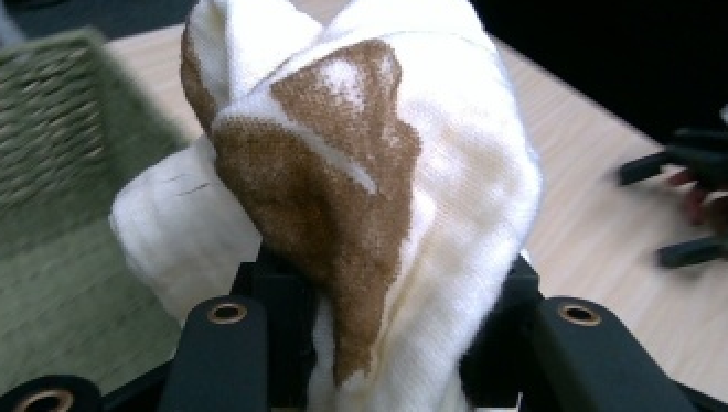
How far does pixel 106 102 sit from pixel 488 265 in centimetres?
27.9

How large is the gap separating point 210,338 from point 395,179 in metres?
0.036

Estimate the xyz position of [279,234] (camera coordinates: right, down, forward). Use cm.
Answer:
(-1.4, 0.5, 8.0)

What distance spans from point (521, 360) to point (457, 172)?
0.106 feet

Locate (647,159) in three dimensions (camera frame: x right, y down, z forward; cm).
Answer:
(26.9, -4.4, 47.4)

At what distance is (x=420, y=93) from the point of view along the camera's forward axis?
78mm

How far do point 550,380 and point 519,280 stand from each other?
0.018 meters

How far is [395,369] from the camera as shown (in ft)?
0.246

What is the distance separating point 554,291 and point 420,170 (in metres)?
0.337

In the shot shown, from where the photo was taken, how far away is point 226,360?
2.39 inches

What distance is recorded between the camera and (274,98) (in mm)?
72

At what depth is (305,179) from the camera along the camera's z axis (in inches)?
2.93

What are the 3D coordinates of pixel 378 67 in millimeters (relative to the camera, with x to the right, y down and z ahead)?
(2, -22, 76)

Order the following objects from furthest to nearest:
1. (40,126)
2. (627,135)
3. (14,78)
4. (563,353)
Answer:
(627,135), (40,126), (14,78), (563,353)

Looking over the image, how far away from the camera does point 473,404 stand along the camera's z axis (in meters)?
0.085

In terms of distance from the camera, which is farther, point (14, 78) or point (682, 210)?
point (682, 210)

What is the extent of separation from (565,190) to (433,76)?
425 mm

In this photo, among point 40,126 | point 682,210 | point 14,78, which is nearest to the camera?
point 14,78

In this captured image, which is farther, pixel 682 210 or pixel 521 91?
pixel 521 91

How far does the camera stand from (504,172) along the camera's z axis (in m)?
0.078

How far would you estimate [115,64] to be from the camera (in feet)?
0.825

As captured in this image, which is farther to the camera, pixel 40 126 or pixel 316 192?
pixel 40 126

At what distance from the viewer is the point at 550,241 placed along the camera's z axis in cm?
41.3
